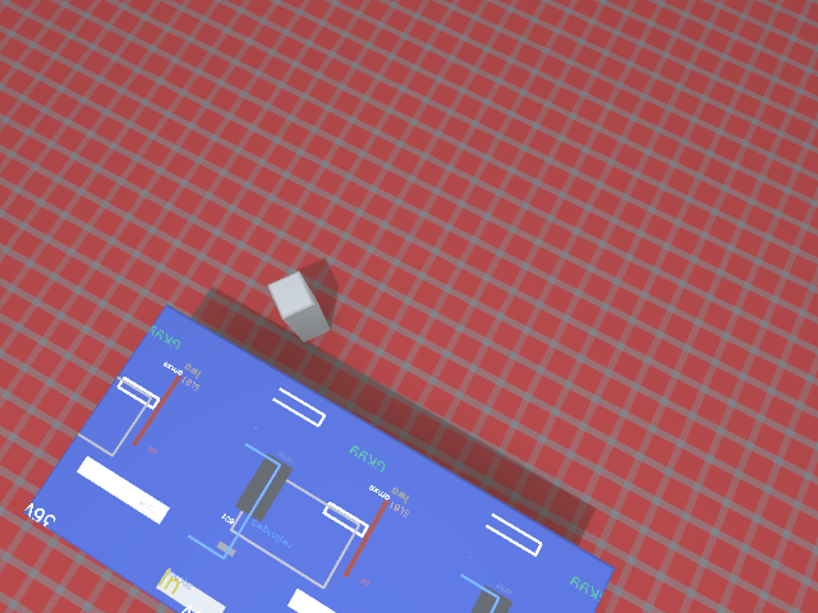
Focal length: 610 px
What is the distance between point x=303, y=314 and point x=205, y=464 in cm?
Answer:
6.6
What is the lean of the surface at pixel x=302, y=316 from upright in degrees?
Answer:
1
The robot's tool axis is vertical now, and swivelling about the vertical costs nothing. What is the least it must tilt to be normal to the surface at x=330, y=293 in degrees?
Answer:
0
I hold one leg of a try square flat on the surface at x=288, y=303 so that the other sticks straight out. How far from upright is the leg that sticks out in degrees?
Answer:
0
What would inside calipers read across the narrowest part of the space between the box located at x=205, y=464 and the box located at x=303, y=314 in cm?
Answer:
1.7
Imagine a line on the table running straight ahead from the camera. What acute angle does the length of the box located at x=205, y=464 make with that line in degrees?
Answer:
62
